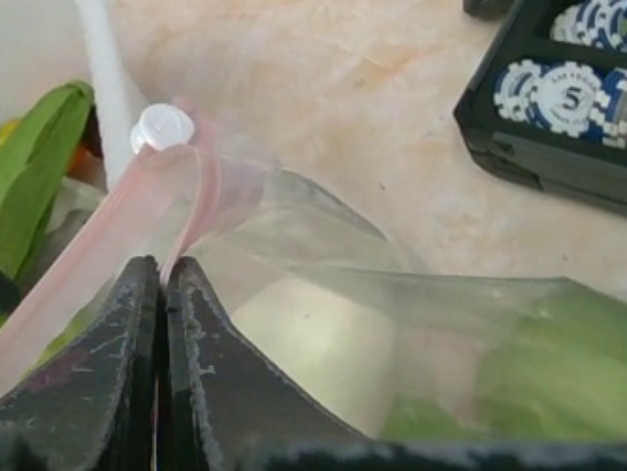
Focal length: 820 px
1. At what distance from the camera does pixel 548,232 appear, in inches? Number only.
18.0
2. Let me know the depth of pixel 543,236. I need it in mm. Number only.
457
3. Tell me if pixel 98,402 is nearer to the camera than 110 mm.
yes
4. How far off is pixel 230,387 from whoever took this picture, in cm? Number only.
9.0
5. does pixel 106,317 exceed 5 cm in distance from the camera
yes
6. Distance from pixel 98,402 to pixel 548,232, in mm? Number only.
402
